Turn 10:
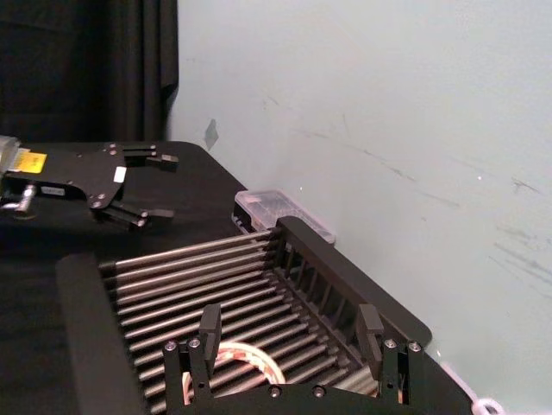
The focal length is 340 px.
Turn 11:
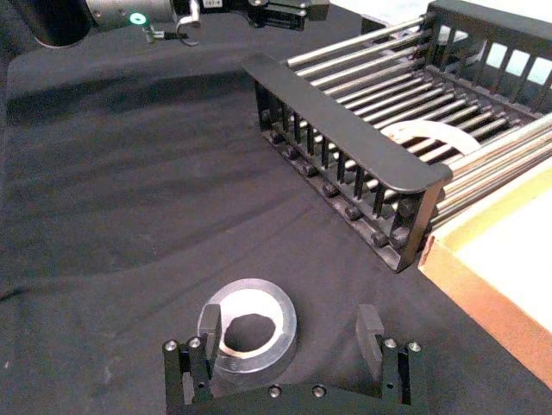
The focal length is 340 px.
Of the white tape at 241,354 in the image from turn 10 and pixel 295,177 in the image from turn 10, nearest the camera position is the white tape at 241,354 in the image from turn 10.
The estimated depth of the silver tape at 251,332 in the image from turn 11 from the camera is 22.3 centimeters.
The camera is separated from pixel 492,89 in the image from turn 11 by 35.6 centimeters.
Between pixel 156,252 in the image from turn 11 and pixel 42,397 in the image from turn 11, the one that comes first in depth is pixel 42,397 in the image from turn 11.
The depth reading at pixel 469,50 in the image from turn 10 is 31.4 centimeters.
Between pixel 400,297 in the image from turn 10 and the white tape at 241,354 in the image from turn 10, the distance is 21.1 centimeters.
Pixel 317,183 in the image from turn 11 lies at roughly 30.9 centimeters from the camera.
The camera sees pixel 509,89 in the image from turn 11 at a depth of 36.2 centimeters.
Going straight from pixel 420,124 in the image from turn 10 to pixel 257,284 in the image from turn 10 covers 26.5 centimeters.
